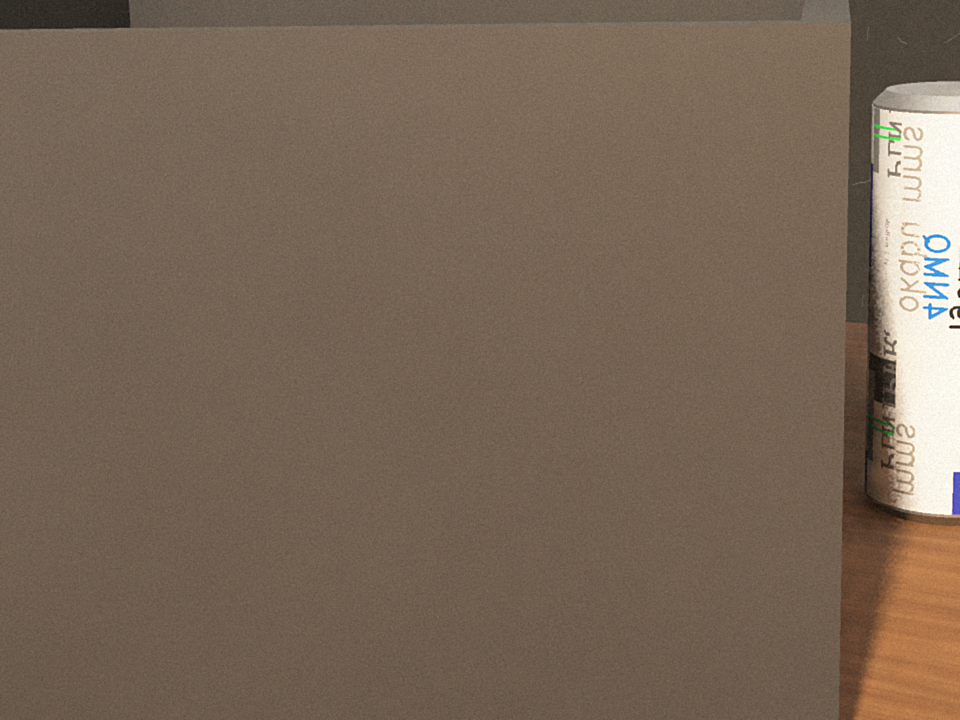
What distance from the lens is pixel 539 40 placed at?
17.24 inches

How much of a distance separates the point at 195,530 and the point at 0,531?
0.048 m

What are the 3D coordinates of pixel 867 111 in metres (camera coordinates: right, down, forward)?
(0.234, -0.150, 1.250)

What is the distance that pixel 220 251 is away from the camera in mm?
460

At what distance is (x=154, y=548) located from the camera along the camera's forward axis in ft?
1.574

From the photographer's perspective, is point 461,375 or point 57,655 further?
point 57,655

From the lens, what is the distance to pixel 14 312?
47.2 centimetres

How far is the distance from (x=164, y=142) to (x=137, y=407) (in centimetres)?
6.2

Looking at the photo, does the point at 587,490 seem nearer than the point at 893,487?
Yes

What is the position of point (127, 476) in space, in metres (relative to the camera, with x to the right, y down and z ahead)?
(-0.081, 0.027, 0.477)

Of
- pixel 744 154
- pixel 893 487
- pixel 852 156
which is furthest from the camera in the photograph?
pixel 852 156

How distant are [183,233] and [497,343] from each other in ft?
0.244

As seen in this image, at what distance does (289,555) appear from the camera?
47.4cm

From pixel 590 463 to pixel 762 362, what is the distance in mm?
44

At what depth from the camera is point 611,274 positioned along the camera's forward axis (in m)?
0.447

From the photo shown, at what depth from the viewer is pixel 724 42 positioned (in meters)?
0.432

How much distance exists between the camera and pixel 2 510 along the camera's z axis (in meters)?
0.484

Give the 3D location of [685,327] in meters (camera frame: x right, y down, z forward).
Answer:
(0.044, -0.007, 0.447)

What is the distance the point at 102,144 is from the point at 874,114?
27.4 cm

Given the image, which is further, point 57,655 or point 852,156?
point 852,156

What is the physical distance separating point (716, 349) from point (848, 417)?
341mm

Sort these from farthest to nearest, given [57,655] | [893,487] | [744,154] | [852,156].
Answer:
[852,156] → [893,487] → [57,655] → [744,154]

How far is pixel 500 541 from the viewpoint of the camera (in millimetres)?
465
